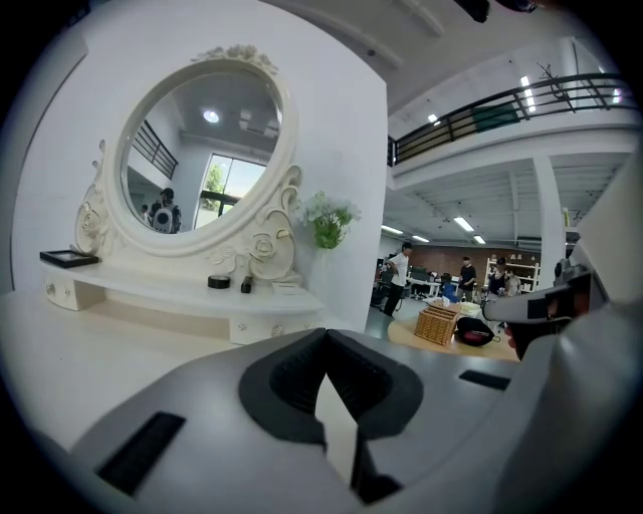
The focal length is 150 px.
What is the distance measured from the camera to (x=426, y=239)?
15.001 feet

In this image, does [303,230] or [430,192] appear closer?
[303,230]

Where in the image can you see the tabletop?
(90,342)

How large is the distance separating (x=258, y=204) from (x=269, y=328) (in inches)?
10.70

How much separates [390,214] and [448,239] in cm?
237.6

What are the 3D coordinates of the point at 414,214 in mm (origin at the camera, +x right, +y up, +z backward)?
(2473, 1112, -3726)

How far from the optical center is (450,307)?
511mm

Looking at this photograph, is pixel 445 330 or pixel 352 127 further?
pixel 352 127

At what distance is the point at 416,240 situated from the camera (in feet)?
15.458

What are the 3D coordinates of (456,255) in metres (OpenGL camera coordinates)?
(4.188, -0.026, -3.894)

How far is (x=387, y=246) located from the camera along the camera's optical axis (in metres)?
4.356

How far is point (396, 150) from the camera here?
268.3cm

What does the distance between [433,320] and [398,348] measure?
0.520 m

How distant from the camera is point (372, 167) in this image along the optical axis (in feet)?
1.761

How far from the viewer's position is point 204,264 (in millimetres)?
294

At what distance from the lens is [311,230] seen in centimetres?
41.0

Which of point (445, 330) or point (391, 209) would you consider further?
point (391, 209)

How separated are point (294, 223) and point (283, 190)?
9.1 cm
